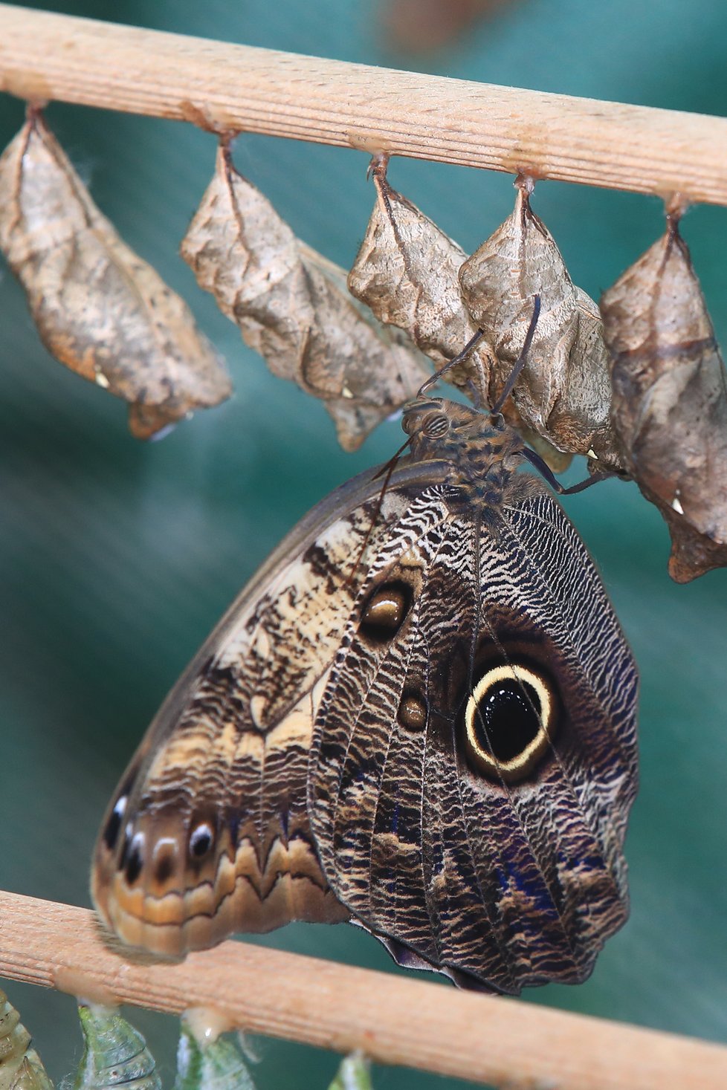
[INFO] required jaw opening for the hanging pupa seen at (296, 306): 0.015 metres
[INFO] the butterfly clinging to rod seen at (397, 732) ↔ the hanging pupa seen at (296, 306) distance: 0.056 metres
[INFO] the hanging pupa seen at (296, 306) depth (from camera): 0.203 metres
